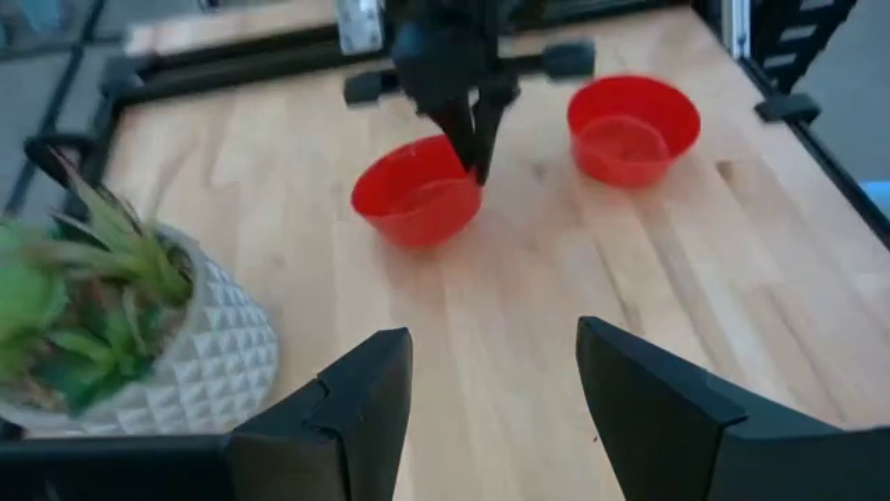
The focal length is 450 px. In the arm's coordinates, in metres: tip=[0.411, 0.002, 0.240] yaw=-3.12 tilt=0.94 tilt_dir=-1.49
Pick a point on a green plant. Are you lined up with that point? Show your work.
Green plant: pixel (93, 276)
Spot straight below the gripper: (493, 477)
Offset right in the image ~ -0.210 m
Offset up in the image ~ 0.080 m
Image right, in the arm's axes = (cos(yaw), sin(yaw)) = (cos(-3.12), sin(-3.12)) = (-1.000, -0.022)
Image up, in the arm's axes = (-sin(yaw), cos(yaw)) = (0.022, -1.000)
Move = offset right * image right + offset up * image up = -0.210 * (-1.000, -0.022) + 0.080 * (0.022, -1.000) = (0.212, -0.075) m
Target = tip + move = (0.411, 0.002) + (0.212, -0.075) = (0.623, -0.073) m
Distance to move = sqrt(0.212**2 + (-0.075)**2) = 0.225 m
Lined up (within 0.02 m)? 0.225 >= 0.02, so no
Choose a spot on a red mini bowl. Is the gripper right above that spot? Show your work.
Red mini bowl: pixel (634, 123)
Spot straight below the gripper: (493, 477)
Offset right in the image ~ 0.164 m
Offset up in the image ~ 0.329 m
Image right, in the arm's axes = (cos(yaw), sin(yaw)) = (cos(-3.12), sin(-3.12)) = (-1.000, -0.022)
Image up, in the arm's axes = (-sin(yaw), cos(yaw)) = (0.022, -1.000)
Move = offset right * image right + offset up * image up = 0.164 * (-1.000, -0.022) + 0.329 * (0.022, -1.000) = (-0.157, -0.333) m
Target = tip + move = (0.411, 0.002) + (-0.157, -0.333) = (0.254, -0.331) m
Distance to move = sqrt((-0.157)**2 + (-0.333)**2) = 0.368 m
Lined up (within 0.02 m)? 0.368 >= 0.02, so no
